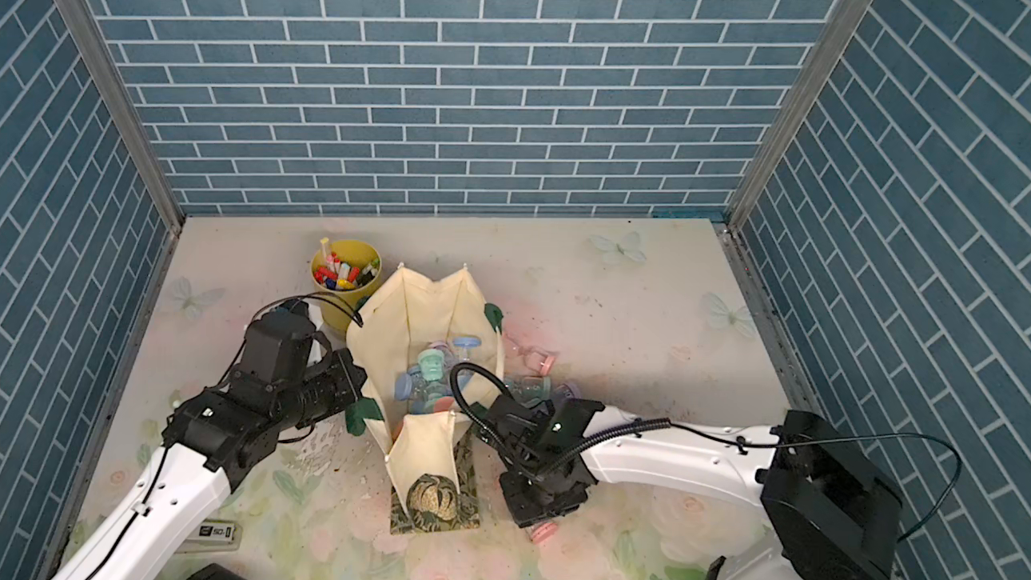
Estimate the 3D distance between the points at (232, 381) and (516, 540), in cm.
48.8
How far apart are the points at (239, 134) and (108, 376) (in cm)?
49.4
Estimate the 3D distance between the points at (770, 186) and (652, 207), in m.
0.224
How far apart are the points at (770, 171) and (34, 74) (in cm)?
127.9
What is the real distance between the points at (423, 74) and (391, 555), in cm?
76.1
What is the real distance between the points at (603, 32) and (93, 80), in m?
0.849
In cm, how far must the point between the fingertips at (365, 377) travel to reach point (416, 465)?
13.3
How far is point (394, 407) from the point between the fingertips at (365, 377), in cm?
16.1
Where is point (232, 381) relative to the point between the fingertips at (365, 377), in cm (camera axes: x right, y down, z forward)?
-10.8, -3.2, -19.9
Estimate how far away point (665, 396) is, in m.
0.987
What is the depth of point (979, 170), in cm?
71.6
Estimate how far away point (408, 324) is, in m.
0.973
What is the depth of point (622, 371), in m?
1.013
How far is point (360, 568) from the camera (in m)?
0.812
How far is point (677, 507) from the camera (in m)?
0.865
